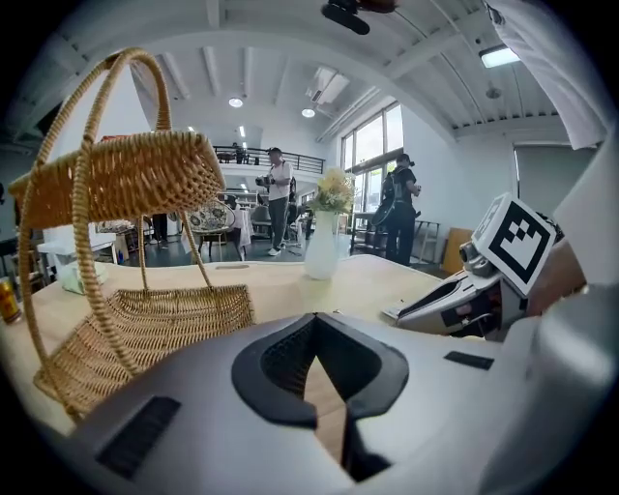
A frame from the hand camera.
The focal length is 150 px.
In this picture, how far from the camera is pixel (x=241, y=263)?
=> 51.3 cm
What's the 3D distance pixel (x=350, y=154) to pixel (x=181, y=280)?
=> 639.8 cm
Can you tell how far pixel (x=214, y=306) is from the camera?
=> 21.2 cm
